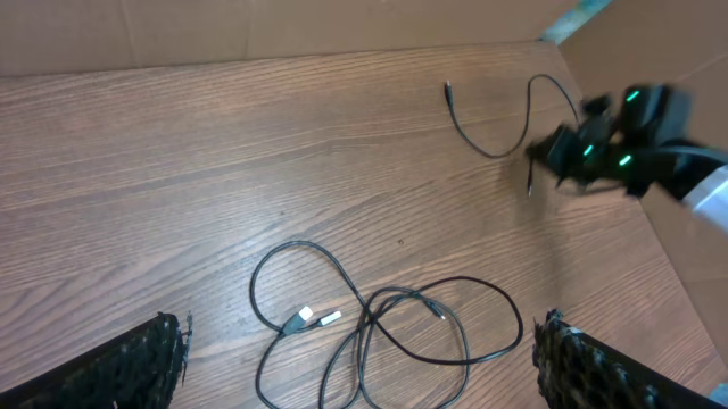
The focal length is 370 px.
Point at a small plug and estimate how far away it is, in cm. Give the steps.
Pixel: (294, 324)
Endpoints: (281, 333), (311, 311)
Span in the image = sqrt((311 - 281)^2 + (333 - 311)^2) = 37 px
Actual span: about 4.5 cm
Distance = focal length * actual span / span in the image = 370 * 4.5 / 37 = 45.0 cm
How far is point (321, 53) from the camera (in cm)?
60.6
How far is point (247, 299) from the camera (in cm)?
45.3
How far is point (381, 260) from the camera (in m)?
0.536
